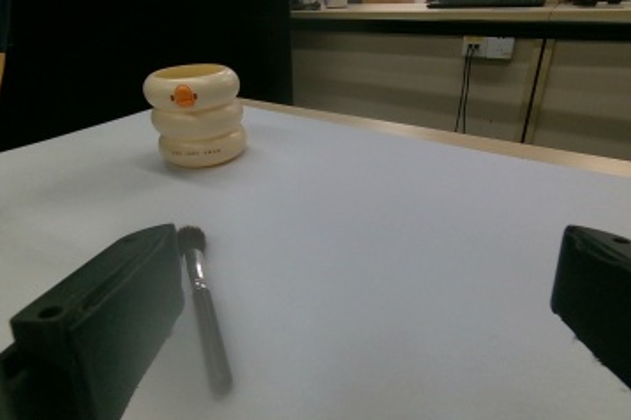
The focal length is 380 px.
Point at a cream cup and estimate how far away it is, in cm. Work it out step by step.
Pixel: (187, 87)
Edge pixels: (143, 87), (238, 87)
Size in the image = 238 - 143 = 95 px
True size: about 9.8 cm
Distance from the camera = focal length * true size / size in the image = 380 * 9.8 / 95 = 39.2 cm
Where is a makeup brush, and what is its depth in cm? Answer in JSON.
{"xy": [193, 240], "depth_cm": 28.5}
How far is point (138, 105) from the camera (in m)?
1.002
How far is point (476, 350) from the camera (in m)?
0.208
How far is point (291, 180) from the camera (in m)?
0.397
